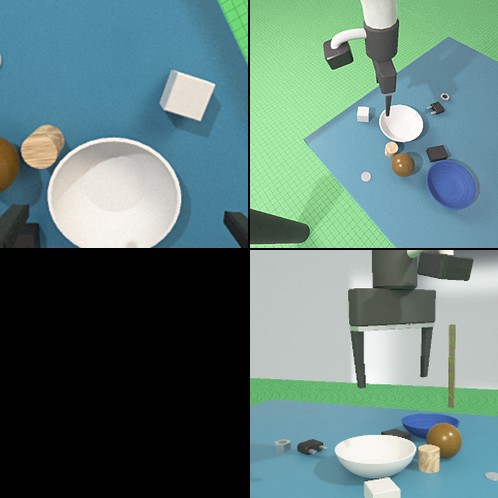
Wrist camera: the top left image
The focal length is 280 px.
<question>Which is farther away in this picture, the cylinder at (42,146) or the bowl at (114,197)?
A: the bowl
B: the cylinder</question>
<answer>A</answer>
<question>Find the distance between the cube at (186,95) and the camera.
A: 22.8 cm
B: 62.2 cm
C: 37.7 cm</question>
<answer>A</answer>
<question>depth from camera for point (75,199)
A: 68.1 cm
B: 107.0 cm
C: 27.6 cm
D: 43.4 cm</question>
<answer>C</answer>
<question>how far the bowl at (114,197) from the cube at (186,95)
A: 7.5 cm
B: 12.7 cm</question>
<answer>B</answer>
